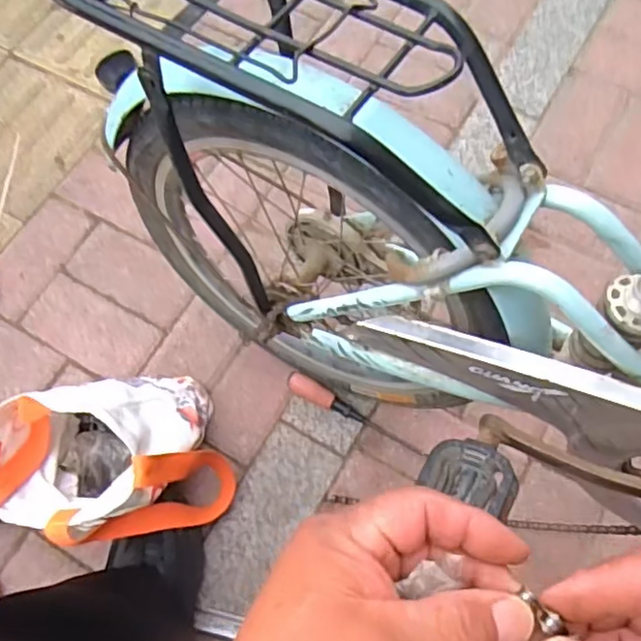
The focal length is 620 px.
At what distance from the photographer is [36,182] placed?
3.082 feet

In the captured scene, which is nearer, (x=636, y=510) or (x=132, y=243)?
(x=636, y=510)

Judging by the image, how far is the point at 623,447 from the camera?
1.512ft

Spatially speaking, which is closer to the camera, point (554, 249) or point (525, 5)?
point (554, 249)

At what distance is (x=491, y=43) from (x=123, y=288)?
0.69 metres

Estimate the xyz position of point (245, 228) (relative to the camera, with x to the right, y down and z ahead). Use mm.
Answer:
(-76, -94, 631)

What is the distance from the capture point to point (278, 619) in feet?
0.74

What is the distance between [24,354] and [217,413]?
0.28 meters

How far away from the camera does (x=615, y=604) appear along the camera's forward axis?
230 mm

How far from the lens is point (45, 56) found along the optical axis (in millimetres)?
999

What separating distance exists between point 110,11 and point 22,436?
0.52 metres

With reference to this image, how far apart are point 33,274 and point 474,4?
818mm

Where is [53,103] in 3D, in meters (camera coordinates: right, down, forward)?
(-0.423, -0.345, 0.986)

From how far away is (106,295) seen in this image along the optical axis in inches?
34.36

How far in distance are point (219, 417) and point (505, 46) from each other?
0.73 m

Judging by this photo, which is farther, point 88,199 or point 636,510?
point 88,199

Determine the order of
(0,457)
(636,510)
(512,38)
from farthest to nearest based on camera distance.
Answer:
(512,38)
(0,457)
(636,510)

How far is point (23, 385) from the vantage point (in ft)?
2.76

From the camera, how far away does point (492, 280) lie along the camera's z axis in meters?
0.42

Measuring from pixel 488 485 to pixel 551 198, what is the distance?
8.71 inches

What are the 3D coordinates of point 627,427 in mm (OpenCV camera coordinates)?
(218, 76, 440)

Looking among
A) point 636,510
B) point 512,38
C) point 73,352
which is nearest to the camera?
point 636,510

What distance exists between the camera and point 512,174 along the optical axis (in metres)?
0.44
